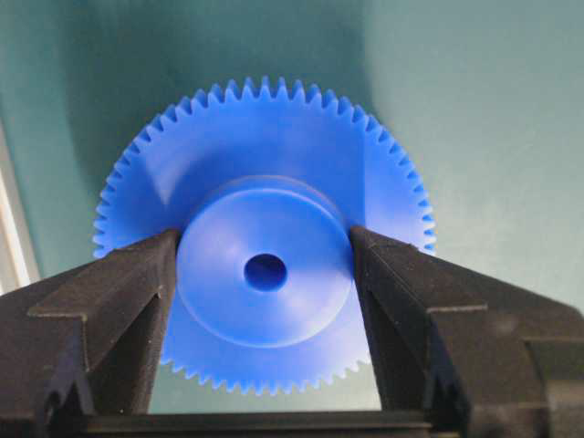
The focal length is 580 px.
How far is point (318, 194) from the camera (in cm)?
16.4
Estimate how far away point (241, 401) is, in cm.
24.0
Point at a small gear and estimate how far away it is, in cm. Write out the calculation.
Pixel: (265, 172)
Edges: (176, 291), (403, 150)
Apparent size = √((403 - 176)² + (291 - 150)²) = 267 px
Real size ≈ 7.5 cm
Depth = focal length · real size / apparent size = 580 · 7.5 / 267 = 16.3 cm
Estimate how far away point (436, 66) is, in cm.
19.0
